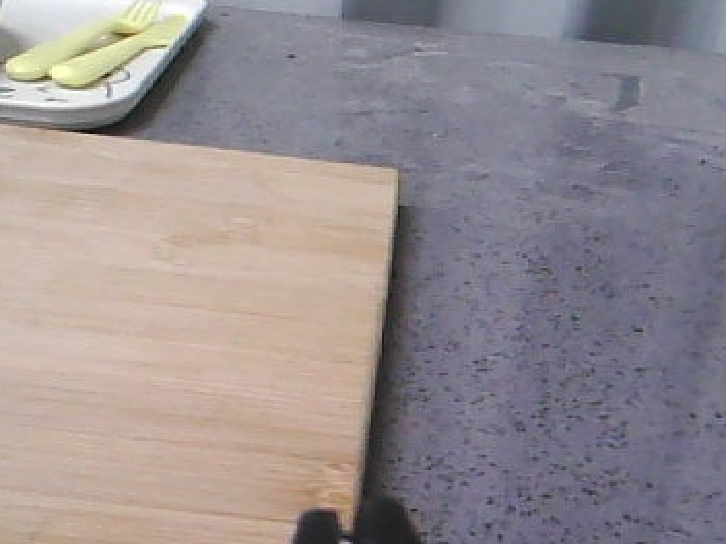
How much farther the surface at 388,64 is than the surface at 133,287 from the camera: 31.6cm.
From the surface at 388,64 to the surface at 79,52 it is 18.1cm.
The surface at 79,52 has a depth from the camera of 54.4cm.
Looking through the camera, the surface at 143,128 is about 47.2cm away.
